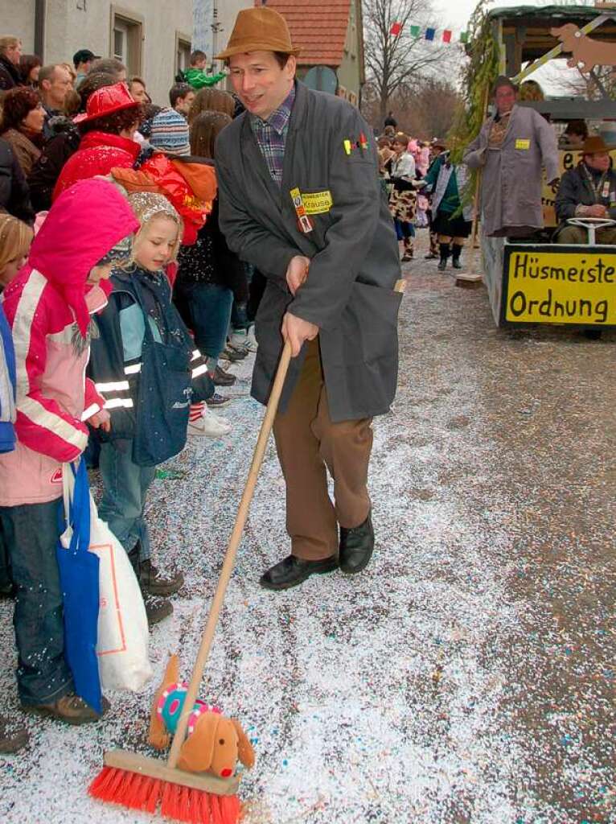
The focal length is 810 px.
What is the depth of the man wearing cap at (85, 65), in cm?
759.8
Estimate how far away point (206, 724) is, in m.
2.021
